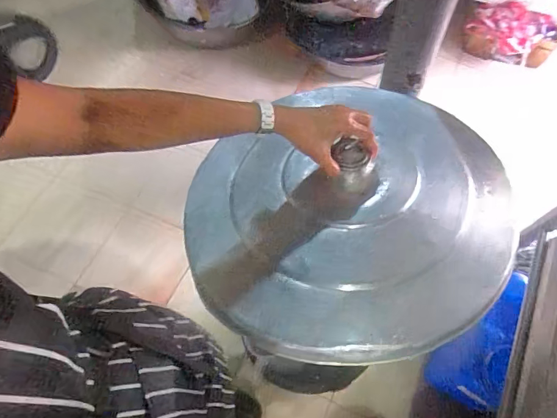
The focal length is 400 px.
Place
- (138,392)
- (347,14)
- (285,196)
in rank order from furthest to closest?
(347,14) → (285,196) → (138,392)

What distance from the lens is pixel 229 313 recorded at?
1.638ft

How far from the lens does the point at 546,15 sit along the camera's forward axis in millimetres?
1456

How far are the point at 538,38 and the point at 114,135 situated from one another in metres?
1.69

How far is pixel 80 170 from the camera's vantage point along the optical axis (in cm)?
154.6

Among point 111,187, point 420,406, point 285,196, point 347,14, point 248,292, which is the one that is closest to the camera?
point 248,292

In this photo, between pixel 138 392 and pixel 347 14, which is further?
pixel 347 14

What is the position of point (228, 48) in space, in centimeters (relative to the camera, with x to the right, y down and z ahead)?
(-20.1, -68.5, 174.5)

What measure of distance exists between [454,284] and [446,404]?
2.383ft

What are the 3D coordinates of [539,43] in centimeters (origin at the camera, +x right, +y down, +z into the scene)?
(106.1, -67.4, 144.8)

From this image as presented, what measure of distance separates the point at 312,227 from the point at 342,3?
1072 mm

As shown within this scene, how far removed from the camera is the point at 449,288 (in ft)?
1.54

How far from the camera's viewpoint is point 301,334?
18.22 inches

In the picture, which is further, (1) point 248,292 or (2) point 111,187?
(2) point 111,187

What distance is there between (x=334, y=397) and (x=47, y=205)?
113.9 cm

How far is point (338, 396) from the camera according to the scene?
1177mm

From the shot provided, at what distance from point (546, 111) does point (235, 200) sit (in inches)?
66.41

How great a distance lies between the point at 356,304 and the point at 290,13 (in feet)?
4.54

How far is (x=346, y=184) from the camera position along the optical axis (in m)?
0.55

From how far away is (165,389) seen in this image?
457mm

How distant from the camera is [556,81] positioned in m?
1.55

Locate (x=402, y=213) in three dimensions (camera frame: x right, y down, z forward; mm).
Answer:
(168, 7, 517)

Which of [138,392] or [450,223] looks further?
[450,223]
